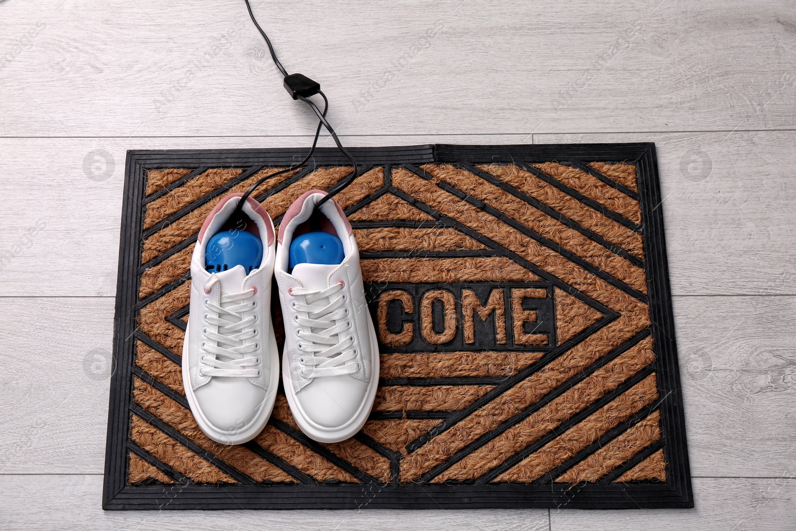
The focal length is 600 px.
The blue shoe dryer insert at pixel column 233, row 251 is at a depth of 25 inches.
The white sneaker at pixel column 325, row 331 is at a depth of 25 inches.
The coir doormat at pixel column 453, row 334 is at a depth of 26 inches.
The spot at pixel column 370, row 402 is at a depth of 25 inches.
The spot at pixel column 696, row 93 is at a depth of 29 inches.
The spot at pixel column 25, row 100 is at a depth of 29 inches.
